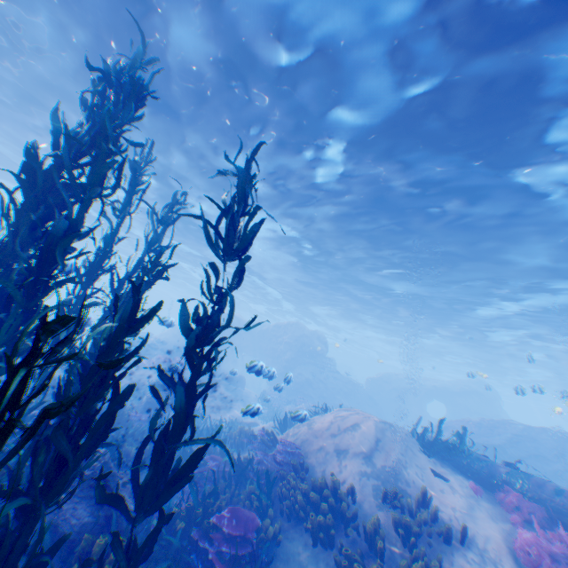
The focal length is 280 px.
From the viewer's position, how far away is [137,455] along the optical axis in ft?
12.3

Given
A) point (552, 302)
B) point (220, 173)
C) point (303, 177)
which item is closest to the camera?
point (220, 173)

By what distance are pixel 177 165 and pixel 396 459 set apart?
16.4 m

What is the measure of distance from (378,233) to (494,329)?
16646mm

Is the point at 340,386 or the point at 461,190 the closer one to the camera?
the point at 461,190

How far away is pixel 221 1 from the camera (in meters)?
7.59

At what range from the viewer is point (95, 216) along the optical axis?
2702cm

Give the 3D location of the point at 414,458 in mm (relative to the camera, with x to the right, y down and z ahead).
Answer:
(4313, 5786, 9422)

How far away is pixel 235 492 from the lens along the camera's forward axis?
802cm

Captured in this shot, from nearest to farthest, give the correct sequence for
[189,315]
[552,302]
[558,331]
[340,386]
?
[189,315], [552,302], [558,331], [340,386]

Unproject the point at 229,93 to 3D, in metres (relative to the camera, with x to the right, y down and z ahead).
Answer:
(-1.96, -6.82, 10.18)

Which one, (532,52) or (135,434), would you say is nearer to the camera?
(532,52)

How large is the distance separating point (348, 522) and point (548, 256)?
47.4 ft

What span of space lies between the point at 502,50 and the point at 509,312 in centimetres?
1888

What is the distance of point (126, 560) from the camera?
3.10 meters

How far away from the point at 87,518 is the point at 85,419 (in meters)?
3.71

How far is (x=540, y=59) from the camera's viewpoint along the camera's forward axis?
680 centimetres

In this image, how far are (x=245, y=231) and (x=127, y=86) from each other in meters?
3.23

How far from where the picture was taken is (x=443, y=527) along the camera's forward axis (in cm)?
681

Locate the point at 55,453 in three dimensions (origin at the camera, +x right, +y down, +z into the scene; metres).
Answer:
(-2.25, 1.67, 2.79)

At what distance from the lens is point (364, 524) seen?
22.3ft

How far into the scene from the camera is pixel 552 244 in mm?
12531

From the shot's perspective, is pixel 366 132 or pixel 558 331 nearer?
pixel 366 132
